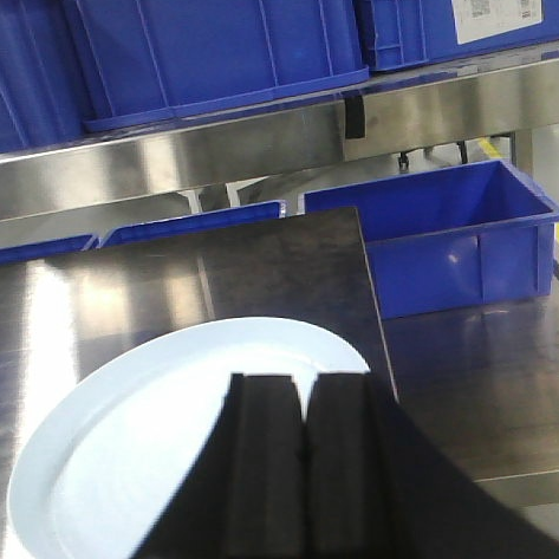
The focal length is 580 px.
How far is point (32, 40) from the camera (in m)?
0.646
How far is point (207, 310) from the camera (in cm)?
45.4
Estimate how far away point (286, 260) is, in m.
0.507
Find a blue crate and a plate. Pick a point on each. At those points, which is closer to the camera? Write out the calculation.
Blue crate: at (460, 236), depth ~ 110.4 cm
Plate: at (103, 465), depth ~ 31.3 cm
Comparison: 31.3 < 110.4
Closer to the camera: plate
